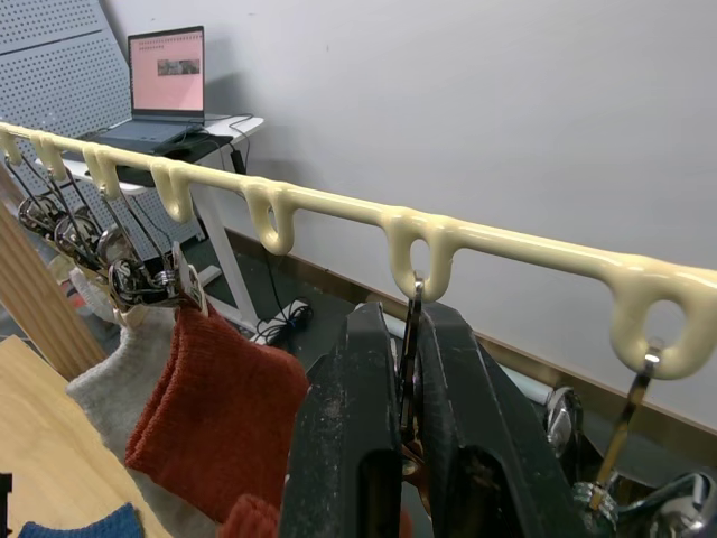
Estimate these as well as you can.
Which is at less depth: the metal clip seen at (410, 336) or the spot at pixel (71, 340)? The closer one is the metal clip seen at (410, 336).
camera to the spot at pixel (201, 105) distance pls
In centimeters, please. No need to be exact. The camera is 113 cm from the spot at pixel (201, 105).
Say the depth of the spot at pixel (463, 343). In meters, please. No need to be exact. It's about 0.08 m away.
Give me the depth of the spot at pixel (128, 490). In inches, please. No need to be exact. About 13 in.
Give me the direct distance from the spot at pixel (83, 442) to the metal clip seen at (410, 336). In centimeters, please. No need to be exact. Somewhere around 39 cm.
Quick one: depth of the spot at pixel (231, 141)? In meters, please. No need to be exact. Roughly 1.03 m.
